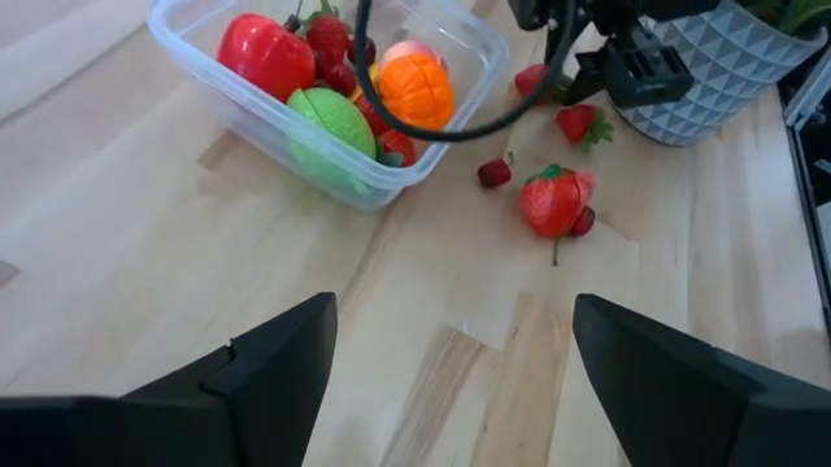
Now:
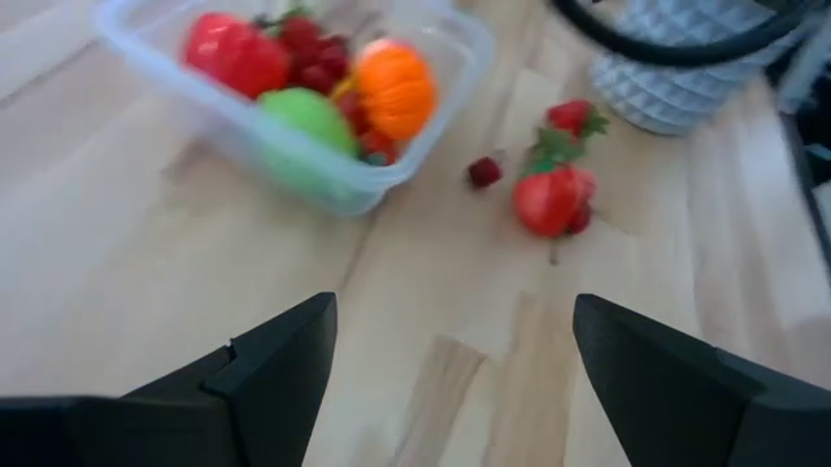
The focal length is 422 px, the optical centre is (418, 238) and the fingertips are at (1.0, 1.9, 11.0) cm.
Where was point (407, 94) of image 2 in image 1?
[426, 99]
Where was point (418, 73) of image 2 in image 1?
[438, 79]
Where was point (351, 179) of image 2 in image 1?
[370, 177]
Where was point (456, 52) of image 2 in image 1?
[473, 57]
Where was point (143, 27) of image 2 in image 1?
[186, 28]
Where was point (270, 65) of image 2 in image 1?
[298, 65]
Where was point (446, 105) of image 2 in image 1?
[462, 110]
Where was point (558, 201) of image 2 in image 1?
[563, 206]
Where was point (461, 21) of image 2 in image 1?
[478, 26]
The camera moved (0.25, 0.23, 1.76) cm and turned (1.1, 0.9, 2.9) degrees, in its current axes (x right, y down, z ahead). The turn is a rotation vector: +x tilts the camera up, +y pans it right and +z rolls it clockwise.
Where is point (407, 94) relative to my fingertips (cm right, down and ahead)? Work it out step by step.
Match in image 1: (426, 99)
Lens distortion: small
Without the rotation = (426, 99) rotated by (-1.1, -0.9, -2.9) degrees = (413, 108)
Disparity in y = 108 - 94 = 14 px
Pixels from centre = 108 - 238 = -130 px
Depth = (focal length * move down - pixels from centre * move ahead) / disparity = (422 * 0.23 - (-130) * 1.76) / 14 = (97.06 - (-228.8)) / 14 = 325.86 / 14 = 23.3 cm
Right of the camera = (x - centre x) * depth / focal length = (407 - 418) * 23.3 / 422 = -0.6 cm
Down from the camera = (y - centre y) * depth / focal length = (94 - 238) * 23.3 / 422 = -8.0 cm
From the fingertips = (right, down, depth) - fingertips = (-0.6, -8.0, 23.3) - (1.0, 1.9, 11.0) = (-1.6, -9.9, 12.3) cm
Between the fingers? no
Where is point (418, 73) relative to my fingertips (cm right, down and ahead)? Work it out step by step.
Match in image 1: (438, 79)
Lens distortion: small
Without the rotation = (438, 79) rotated by (-1.1, -0.9, -2.9) degrees = (423, 88)
Disparity in y = 88 - 73 = 15 px
Pixels from centre = 88 - 238 = -150 px
Depth = (focal length * move down - pixels from centre * move ahead) / disparity = (422 * 0.23 - (-150) * 1.76) / 15 = (97.06 - (-264)) / 15 = 361.06 / 15 = 24.1 cm
Right of the camera = (x - centre x) * depth / focal length = (418 - 418) * 24.1 / 422 = 0.0 cm
Down from the camera = (y - centre y) * depth / focal length = (73 - 238) * 24.1 / 422 = -9.4 cm
From the fingertips = (right, down, depth) - fingertips = (0.0, -9.4, 24.1) - (1.0, 1.9, 11.0) = (-1.0, -11.3, 13.1) cm
Between the fingers? no
